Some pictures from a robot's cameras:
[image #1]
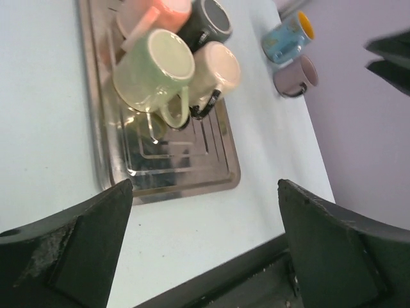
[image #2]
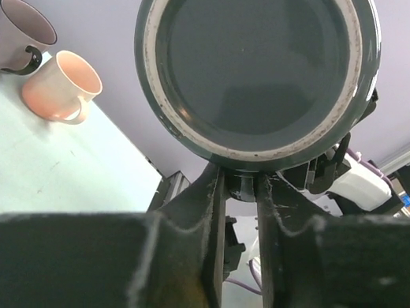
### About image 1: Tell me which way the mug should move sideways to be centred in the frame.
Left

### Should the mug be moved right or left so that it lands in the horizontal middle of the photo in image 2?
Right

